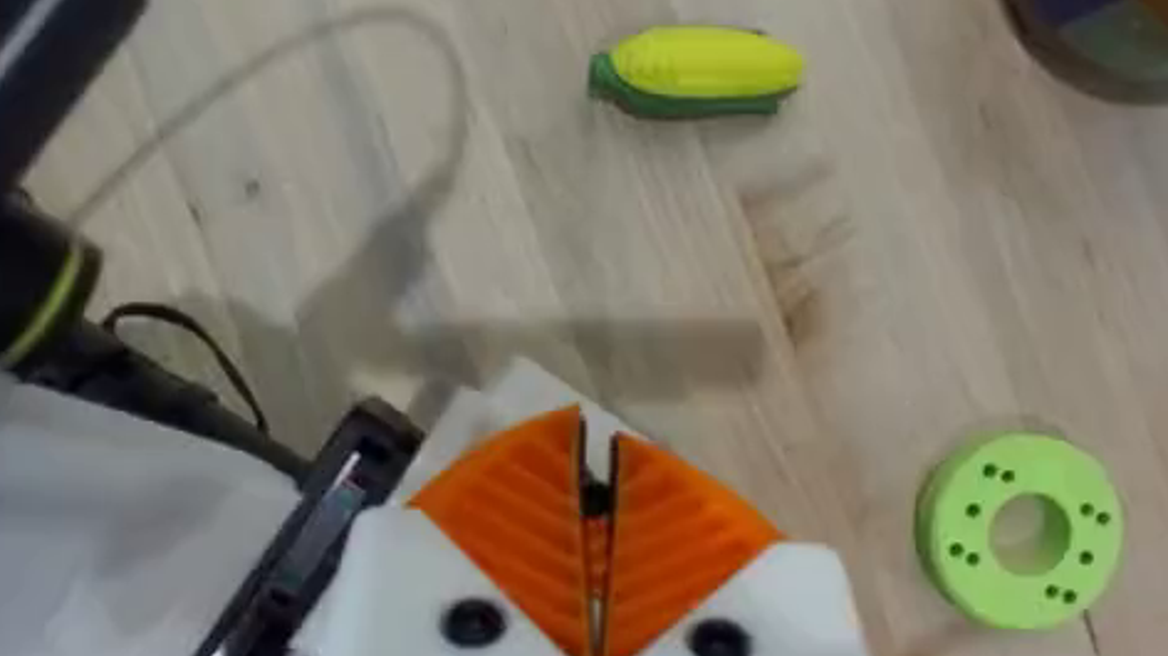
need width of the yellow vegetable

3.6 centimeters.

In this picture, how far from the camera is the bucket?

37.6 centimeters.

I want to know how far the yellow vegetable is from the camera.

37.0 centimeters.

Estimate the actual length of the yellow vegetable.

9.1 centimeters.

